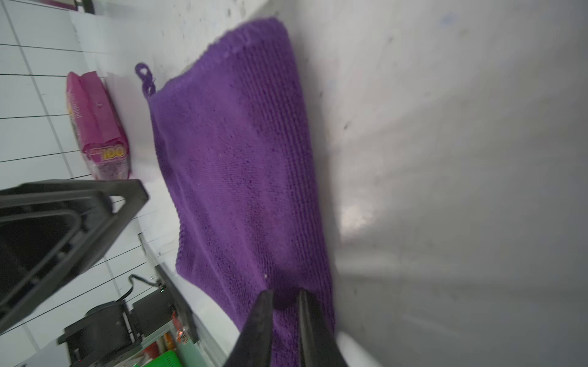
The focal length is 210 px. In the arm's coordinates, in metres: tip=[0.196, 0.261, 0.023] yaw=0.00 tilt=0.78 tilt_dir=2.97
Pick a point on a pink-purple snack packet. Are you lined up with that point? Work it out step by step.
Pink-purple snack packet: at (96, 127)
Going straight down, the gripper lands at: (289, 301)
Offset right in the image ≈ -0.387 m
Offset up in the image ≈ 0.050 m
Image right, in the arm's axes = (cos(yaw), sin(yaw)) = (cos(0.00), sin(0.00)) = (1.000, 0.000)
Image up, in the arm's axes = (-sin(yaw), cos(yaw)) = (0.000, 1.000)
Move = offset right × image right + offset up × image up = -0.387 × (1.000, 0.000) + 0.050 × (0.000, 1.000) = (-0.387, 0.050) m
New position = tip + move = (0.196, 0.261) + (-0.387, 0.050) = (-0.191, 0.311) m
Distance to move = √((-0.387)² + 0.050²) = 0.390 m
Lined up (within 0.02 m)? 0.390 ≥ 0.02, so no
